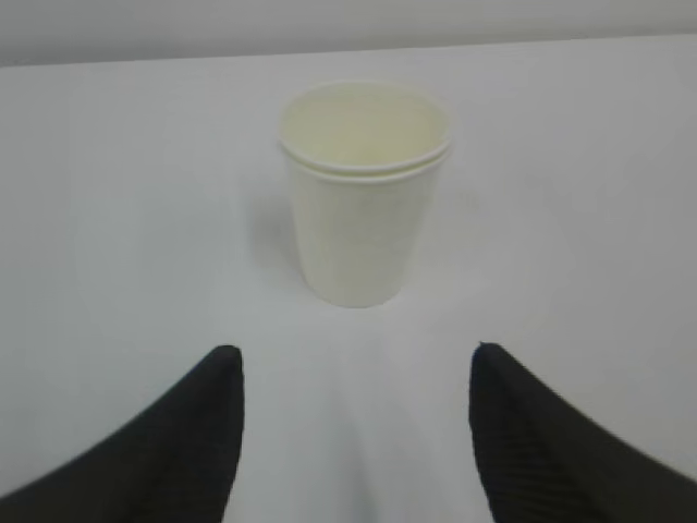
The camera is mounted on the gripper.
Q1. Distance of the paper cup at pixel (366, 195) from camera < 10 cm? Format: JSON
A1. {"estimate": false}

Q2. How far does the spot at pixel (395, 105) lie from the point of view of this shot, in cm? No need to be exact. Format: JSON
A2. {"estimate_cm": 23}

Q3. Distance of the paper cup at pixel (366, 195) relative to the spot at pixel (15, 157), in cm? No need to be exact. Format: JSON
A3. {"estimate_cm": 24}

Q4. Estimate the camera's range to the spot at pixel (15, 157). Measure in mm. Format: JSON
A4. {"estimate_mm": 314}

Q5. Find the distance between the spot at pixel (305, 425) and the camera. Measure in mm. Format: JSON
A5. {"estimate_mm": 204}

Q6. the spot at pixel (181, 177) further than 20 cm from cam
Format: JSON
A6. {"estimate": true}

